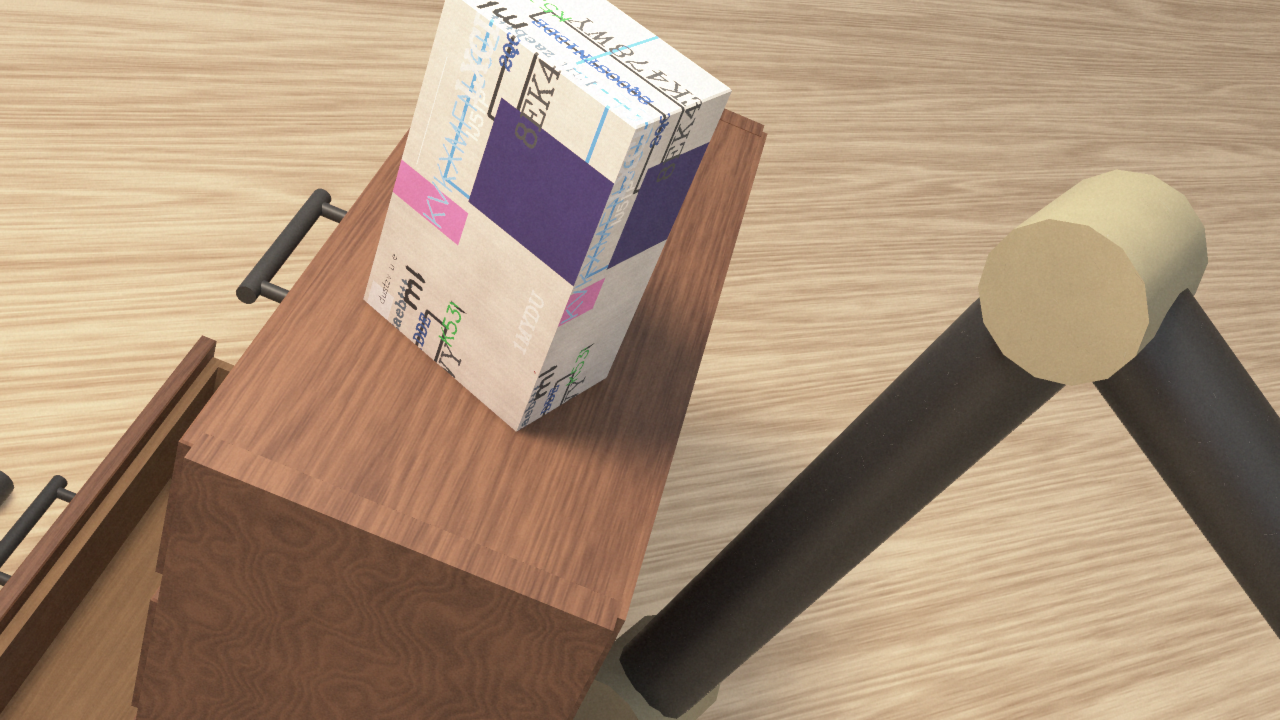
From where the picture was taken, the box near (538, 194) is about 555 mm away.
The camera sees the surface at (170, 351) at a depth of 1190 mm.
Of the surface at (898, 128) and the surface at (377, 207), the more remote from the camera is the surface at (898, 128).
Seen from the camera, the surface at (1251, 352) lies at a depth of 1821 mm.
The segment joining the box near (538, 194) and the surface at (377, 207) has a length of 171 mm.
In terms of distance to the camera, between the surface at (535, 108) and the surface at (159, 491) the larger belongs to the surface at (159, 491).
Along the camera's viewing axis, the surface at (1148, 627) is 1350 mm out.
